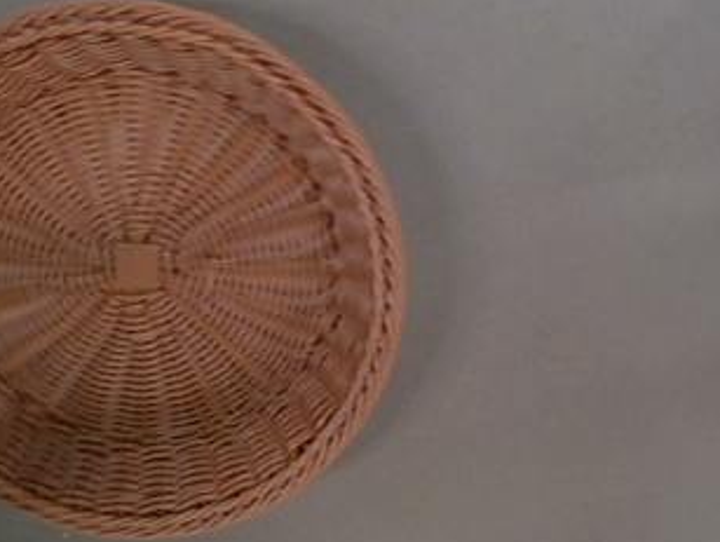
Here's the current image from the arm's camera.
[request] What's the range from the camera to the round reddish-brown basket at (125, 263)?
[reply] 51.6 cm
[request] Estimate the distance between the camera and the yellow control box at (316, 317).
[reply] No yellow control box in view, so I can't say.
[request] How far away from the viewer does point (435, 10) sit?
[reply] 49.9 cm
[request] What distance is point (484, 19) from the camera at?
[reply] 50.1 cm
